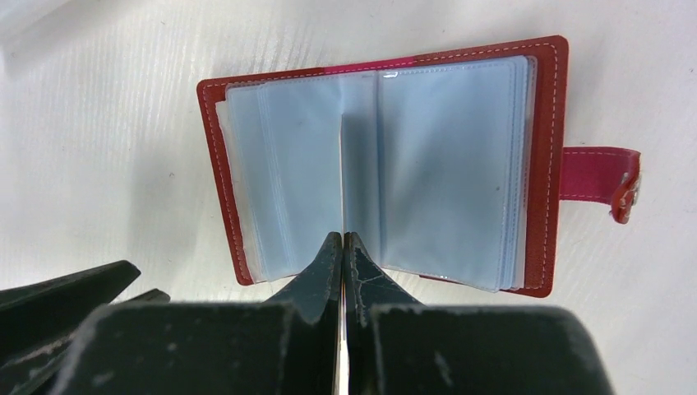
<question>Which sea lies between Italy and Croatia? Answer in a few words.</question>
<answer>The Adriatic Sea</answer>
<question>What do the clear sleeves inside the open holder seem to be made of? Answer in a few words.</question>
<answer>Clear plastic</answer>
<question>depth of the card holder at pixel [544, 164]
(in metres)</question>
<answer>0.150 metres</answer>
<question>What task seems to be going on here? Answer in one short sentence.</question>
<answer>The gripper seems to be handling or turning the sleeves of an open card holder.</answer>
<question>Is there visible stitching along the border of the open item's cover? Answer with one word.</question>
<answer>Yes</answer>
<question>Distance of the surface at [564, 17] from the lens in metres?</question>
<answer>0.150 metres</answer>
